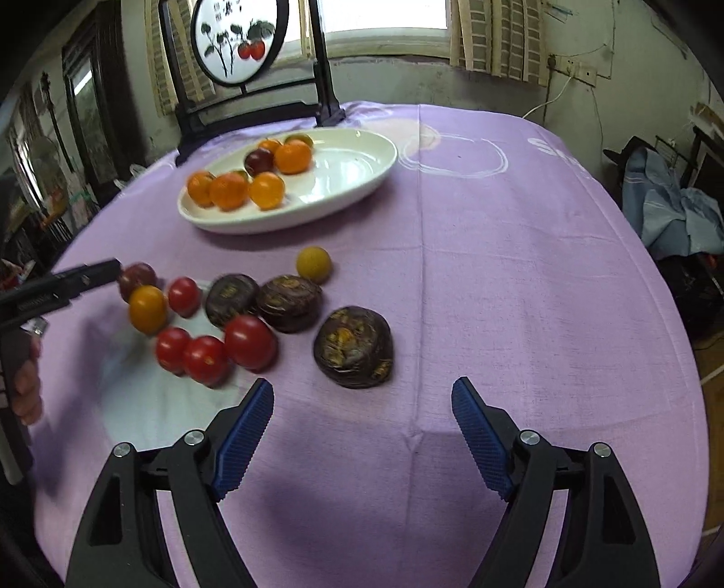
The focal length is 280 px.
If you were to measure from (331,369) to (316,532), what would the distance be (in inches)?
3.36

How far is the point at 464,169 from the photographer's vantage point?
0.28 m

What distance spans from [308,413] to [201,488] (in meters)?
0.09

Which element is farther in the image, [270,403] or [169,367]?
[169,367]

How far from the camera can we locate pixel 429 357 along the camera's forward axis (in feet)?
0.51

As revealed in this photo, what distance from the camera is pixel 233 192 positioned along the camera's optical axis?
24.8 cm

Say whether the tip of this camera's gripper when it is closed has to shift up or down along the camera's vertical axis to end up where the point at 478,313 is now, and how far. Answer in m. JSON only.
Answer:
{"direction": "up", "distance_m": 0.033}

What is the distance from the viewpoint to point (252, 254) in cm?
22.4

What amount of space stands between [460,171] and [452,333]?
0.713 ft

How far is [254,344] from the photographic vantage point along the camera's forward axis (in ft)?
0.48

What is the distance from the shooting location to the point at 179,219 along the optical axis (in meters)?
0.28

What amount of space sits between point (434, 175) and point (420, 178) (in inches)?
0.73

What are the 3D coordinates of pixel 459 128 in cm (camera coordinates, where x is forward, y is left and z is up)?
(36.9, -15.7, 29.5)

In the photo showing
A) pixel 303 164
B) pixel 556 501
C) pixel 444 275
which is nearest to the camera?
pixel 556 501

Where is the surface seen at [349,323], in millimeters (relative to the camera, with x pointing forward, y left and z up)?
(147, 8, -8)

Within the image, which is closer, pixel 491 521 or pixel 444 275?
pixel 491 521

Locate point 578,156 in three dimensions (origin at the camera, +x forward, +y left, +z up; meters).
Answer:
(0.773, -0.896, 0.632)

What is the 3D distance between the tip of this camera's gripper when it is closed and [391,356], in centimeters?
2.3

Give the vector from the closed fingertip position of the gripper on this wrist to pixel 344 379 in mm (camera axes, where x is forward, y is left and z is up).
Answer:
(9, 11, 0)

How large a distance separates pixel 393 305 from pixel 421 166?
207 mm

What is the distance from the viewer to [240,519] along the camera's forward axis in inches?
4.01

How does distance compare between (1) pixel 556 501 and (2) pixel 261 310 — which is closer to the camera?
(1) pixel 556 501

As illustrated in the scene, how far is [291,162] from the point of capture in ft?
0.95

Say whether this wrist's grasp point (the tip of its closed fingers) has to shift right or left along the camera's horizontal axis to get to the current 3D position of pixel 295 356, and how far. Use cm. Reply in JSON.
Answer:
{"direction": "left", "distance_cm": 4.2}

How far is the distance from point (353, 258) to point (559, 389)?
0.560 ft

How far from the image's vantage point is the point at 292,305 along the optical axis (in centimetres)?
15.9

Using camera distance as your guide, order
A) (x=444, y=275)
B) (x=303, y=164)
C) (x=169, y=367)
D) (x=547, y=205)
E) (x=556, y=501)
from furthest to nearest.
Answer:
(x=303, y=164), (x=547, y=205), (x=444, y=275), (x=169, y=367), (x=556, y=501)
